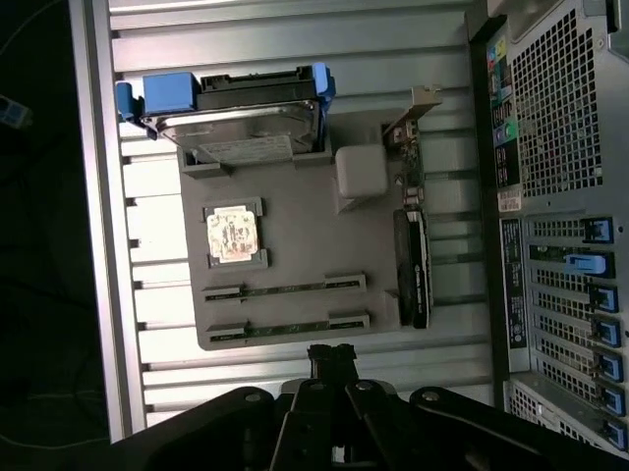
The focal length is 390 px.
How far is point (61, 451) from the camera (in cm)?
120.0
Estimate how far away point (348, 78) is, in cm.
36.2
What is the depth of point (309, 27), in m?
0.361
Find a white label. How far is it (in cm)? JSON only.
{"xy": [260, 149], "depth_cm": 29.1}
